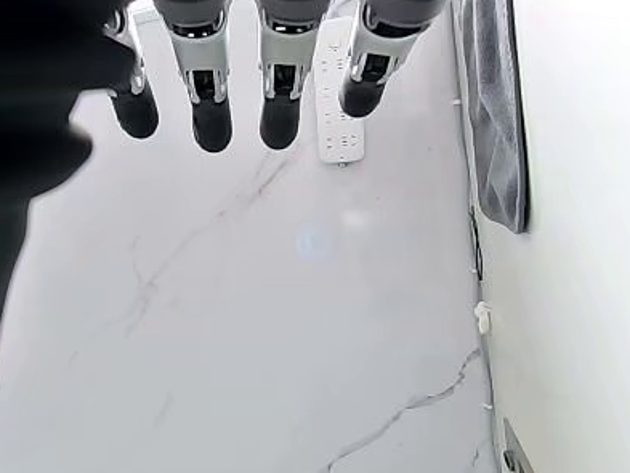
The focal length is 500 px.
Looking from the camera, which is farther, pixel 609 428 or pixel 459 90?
pixel 459 90

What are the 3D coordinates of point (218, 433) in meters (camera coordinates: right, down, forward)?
(-0.185, 0.375, 0.964)

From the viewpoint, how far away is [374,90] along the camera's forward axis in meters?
0.174

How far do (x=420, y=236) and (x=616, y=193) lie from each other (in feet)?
1.616

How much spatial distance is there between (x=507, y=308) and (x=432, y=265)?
14.2cm

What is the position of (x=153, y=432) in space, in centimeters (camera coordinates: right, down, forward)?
(-31.4, 37.9, 96.2)

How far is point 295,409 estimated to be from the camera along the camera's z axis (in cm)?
95.8

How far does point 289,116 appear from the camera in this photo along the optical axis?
7.21 inches

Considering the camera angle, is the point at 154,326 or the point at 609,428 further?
the point at 154,326

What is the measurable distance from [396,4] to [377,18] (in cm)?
2.0

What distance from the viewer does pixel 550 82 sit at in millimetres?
504

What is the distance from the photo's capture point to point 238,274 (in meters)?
0.916

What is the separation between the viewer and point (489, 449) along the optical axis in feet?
2.984

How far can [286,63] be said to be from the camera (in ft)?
0.505

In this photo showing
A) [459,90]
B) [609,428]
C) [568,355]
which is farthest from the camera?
[459,90]

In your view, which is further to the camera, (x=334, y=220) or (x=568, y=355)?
(x=334, y=220)

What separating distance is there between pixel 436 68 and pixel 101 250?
2.237 ft

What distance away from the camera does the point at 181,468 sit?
0.975 metres

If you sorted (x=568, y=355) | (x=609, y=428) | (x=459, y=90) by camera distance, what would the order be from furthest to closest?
(x=459, y=90)
(x=568, y=355)
(x=609, y=428)

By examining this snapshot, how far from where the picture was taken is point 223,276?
916mm

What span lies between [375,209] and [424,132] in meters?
0.144

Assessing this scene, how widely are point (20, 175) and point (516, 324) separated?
2.335ft

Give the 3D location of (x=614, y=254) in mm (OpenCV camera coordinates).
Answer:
(201, 11, 383)
